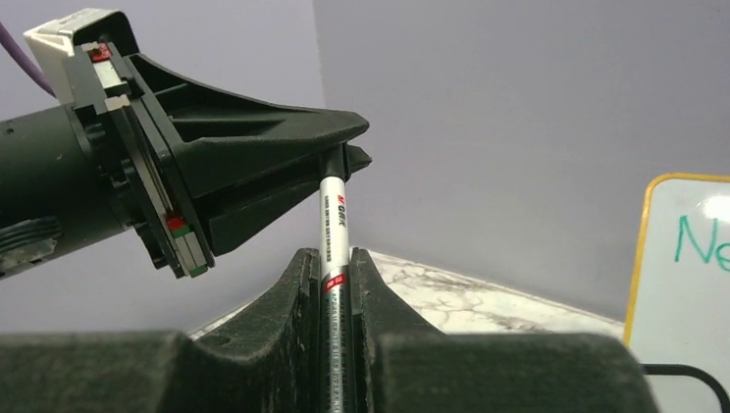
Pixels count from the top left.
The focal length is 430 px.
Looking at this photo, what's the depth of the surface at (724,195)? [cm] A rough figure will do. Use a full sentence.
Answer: The surface at (724,195) is at a depth of 43 centimetres.
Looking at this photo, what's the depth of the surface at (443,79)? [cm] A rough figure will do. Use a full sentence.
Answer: The surface at (443,79) is at a depth of 68 centimetres.
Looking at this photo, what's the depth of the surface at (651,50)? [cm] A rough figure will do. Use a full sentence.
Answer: The surface at (651,50) is at a depth of 50 centimetres.
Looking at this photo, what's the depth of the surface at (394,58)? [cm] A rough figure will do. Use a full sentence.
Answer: The surface at (394,58) is at a depth of 72 centimetres.
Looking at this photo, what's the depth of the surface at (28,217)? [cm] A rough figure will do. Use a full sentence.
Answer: The surface at (28,217) is at a depth of 14 centimetres.
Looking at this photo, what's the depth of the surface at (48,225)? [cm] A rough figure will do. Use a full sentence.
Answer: The surface at (48,225) is at a depth of 15 centimetres.
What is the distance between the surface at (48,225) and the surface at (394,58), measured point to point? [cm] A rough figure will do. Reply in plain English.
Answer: Straight-line distance, the surface at (48,225) to the surface at (394,58): 65 centimetres.
